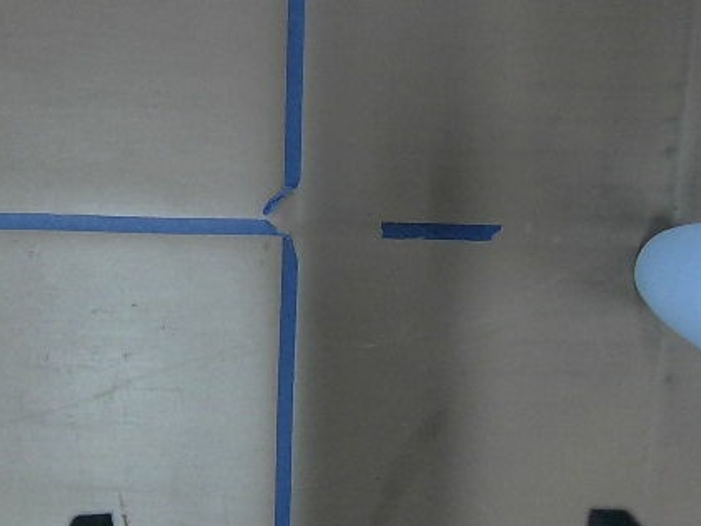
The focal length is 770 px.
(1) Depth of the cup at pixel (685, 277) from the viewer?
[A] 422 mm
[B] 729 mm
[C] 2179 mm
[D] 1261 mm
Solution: A
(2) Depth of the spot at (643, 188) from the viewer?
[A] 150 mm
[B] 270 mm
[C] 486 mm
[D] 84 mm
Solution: C
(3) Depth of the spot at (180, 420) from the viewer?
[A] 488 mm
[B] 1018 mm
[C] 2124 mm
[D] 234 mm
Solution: A
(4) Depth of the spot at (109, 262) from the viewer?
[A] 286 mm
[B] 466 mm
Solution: B
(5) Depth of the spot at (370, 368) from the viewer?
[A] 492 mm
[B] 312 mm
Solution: A
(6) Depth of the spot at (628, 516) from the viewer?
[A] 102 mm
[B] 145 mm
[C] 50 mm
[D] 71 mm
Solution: B
